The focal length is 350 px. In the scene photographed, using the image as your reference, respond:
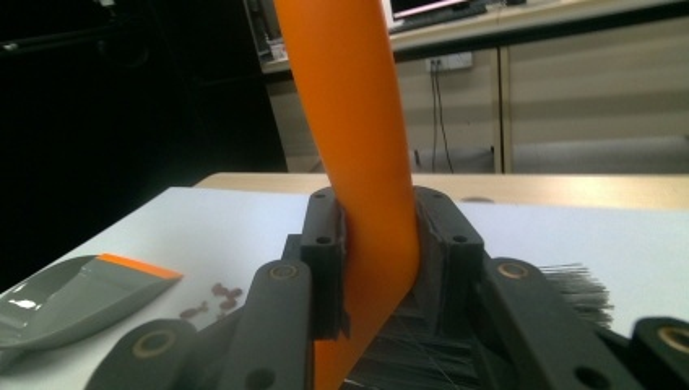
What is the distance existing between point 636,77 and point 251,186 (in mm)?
1266

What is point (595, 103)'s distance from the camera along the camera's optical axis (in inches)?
47.86

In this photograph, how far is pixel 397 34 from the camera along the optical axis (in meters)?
1.437

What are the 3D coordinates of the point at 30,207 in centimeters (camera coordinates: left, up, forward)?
(98.0, -4.1, 109.4)

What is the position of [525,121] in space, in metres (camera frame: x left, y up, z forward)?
(-0.693, 0.278, 1.341)

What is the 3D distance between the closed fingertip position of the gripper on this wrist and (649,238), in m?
0.299

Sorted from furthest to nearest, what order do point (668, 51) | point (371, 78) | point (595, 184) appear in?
1. point (668, 51)
2. point (595, 184)
3. point (371, 78)

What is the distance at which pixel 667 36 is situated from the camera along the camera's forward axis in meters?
1.048

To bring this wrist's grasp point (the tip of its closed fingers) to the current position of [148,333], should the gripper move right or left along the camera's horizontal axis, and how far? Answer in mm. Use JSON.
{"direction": "left", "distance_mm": 41}

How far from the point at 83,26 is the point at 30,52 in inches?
8.16

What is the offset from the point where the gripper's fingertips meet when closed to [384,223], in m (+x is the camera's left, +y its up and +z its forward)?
(-0.001, -0.001, -0.026)

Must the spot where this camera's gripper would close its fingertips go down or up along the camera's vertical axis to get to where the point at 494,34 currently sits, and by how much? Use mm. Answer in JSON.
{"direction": "up", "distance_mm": 426}

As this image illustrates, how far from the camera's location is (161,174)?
4.987 ft

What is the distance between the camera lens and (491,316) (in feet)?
0.215

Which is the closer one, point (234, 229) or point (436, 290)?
point (436, 290)

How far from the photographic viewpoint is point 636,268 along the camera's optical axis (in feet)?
0.864

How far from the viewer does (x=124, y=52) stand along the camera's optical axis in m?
1.357

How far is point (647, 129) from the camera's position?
1.181 meters

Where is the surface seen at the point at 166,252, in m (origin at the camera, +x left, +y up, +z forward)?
(0.231, -0.077, 0.459)

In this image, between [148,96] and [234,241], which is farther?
[148,96]

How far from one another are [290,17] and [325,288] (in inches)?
2.30

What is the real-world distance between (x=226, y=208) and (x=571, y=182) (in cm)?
46.0

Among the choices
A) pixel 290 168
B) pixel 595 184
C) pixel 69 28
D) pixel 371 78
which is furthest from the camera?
pixel 290 168

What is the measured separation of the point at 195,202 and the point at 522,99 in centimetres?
121.9

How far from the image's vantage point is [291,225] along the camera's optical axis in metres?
0.442

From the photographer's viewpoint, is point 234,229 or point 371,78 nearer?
point 371,78

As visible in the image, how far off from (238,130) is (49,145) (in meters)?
0.618
